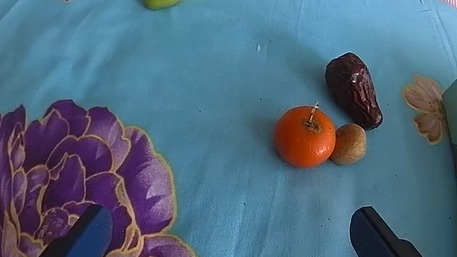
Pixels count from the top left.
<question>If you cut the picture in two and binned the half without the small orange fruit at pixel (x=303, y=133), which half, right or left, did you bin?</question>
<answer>left</answer>
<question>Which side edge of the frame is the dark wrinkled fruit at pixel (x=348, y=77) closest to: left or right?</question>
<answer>right</answer>
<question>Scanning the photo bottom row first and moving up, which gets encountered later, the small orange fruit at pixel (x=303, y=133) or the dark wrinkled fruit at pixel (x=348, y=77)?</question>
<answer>the dark wrinkled fruit</answer>
